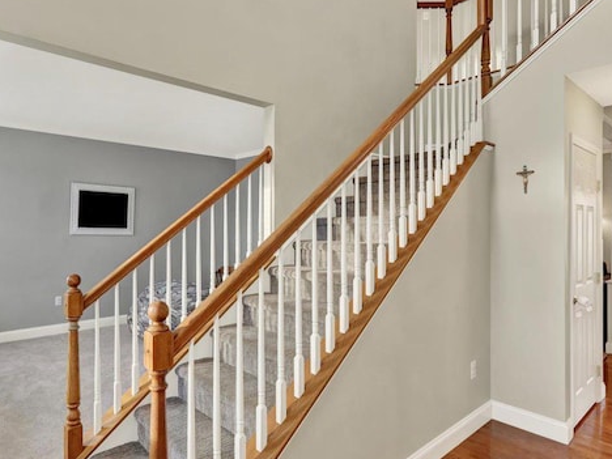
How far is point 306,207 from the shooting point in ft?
5.51

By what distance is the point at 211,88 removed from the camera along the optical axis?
2486 mm

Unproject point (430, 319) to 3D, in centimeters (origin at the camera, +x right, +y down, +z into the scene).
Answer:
(74, 55, 249)

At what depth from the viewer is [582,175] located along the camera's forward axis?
317cm

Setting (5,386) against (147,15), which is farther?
(5,386)

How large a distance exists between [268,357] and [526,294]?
200 centimetres

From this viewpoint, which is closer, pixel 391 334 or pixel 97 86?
pixel 391 334

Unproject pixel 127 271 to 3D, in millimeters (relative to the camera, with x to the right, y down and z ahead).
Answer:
(-975, 229, 2125)

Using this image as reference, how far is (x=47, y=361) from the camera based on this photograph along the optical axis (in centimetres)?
415

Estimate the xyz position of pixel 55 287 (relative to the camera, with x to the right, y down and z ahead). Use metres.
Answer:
(-3.51, 0.81, 5.36)

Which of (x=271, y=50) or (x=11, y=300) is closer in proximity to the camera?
(x=271, y=50)

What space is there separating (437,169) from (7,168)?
5.25m

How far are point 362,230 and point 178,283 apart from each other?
380cm

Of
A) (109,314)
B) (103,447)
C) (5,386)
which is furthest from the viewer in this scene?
(109,314)

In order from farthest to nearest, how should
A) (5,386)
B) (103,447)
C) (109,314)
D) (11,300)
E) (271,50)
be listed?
(109,314), (11,300), (5,386), (271,50), (103,447)

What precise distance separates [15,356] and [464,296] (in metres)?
4.71

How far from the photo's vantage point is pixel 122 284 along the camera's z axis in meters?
5.96

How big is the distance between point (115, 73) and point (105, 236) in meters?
3.06

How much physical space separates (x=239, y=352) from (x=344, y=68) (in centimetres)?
271

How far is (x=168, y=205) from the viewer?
661 centimetres

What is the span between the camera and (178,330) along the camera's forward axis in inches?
49.6

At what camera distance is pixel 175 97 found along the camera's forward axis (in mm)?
4239

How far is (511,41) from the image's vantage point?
515 centimetres
